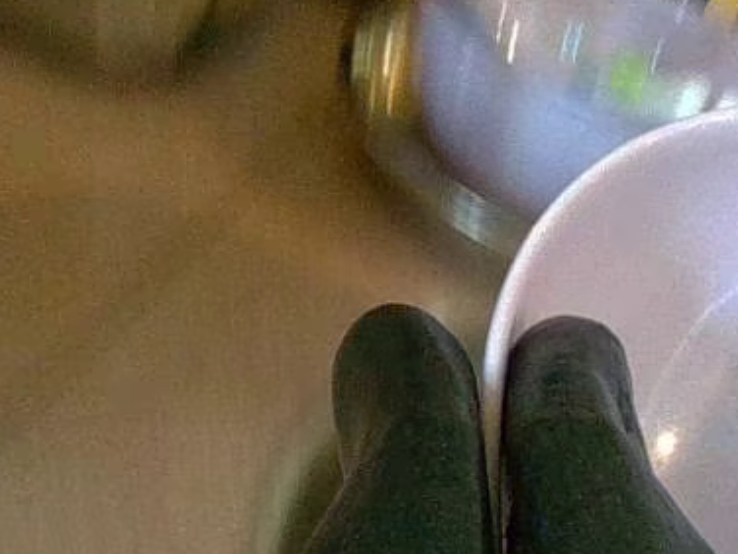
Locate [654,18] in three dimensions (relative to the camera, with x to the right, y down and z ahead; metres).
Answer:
(0.111, -0.100, 0.309)

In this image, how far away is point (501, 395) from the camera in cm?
9.1

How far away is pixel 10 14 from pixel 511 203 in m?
0.162

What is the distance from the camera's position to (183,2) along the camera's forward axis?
10.08 inches

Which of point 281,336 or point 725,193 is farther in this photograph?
point 281,336

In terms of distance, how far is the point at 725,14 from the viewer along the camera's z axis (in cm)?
32.5

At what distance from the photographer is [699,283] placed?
5.62 inches

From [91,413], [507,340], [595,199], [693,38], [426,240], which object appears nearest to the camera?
[507,340]

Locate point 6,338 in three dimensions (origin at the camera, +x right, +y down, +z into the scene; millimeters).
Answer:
(-87, 15, 196)

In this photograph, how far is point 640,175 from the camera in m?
0.126

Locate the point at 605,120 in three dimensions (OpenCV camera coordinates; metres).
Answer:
(0.060, -0.039, 0.201)

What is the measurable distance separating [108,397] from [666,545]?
0.508 ft

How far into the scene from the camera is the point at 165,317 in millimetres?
214

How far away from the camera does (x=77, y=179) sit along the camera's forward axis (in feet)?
0.827

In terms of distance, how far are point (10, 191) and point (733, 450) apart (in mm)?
206

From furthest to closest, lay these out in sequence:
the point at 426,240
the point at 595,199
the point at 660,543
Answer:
the point at 426,240 > the point at 595,199 > the point at 660,543

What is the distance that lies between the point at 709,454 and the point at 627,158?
2.33 inches

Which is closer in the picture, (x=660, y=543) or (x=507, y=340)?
(x=660, y=543)

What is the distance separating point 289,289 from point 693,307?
122 millimetres

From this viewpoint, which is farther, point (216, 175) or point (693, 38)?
point (693, 38)

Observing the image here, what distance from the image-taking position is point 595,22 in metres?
0.308

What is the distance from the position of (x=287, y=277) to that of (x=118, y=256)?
0.047 metres

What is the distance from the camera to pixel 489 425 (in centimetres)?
8.8
